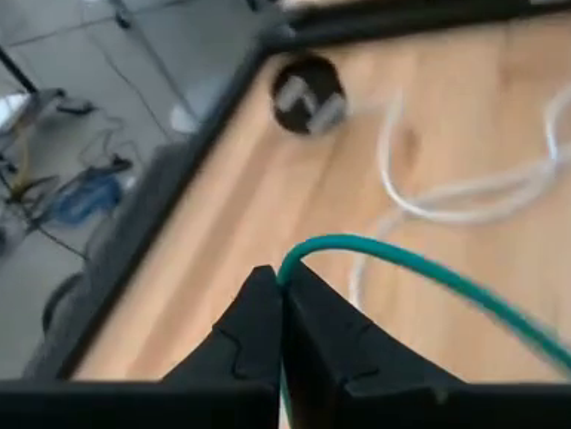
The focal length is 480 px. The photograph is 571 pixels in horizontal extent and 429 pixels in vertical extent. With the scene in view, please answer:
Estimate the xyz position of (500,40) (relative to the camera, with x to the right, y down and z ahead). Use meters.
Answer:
(0.193, -0.157, 0.450)

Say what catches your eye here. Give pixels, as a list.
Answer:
- green cord (460, 284)
- white cord (502, 177)

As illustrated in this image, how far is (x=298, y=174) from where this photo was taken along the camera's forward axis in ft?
1.435

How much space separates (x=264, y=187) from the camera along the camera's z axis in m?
0.443

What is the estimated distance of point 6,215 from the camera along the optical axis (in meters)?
2.154

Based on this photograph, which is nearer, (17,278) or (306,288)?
(306,288)

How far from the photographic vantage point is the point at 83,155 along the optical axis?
2.210m

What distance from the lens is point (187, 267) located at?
41.5 centimetres

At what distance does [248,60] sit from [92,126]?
2.045 metres

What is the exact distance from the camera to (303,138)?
0.469m

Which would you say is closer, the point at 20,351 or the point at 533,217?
the point at 533,217

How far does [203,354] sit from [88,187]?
6.947 ft

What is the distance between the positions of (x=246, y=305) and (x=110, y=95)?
2705 millimetres

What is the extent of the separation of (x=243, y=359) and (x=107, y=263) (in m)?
0.406

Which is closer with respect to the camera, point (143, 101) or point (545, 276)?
point (545, 276)

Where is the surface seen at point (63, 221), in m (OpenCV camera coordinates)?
(-0.930, 0.031, 1.923)

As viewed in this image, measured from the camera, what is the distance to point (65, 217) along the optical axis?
1.928 meters

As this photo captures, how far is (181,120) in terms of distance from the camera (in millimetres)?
2055
